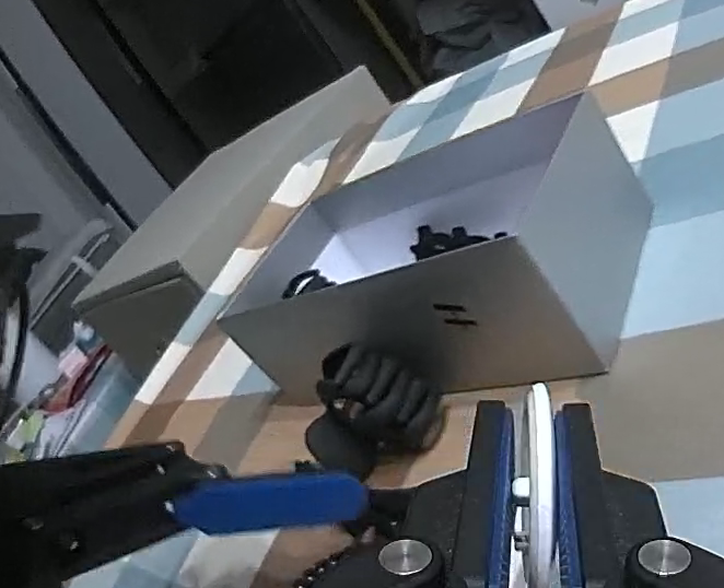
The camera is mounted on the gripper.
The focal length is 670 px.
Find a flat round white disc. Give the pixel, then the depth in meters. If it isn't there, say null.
(539, 490), 0.10 m
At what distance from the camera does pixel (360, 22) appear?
Around 2.19 m
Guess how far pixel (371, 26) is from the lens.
Around 2.21 m
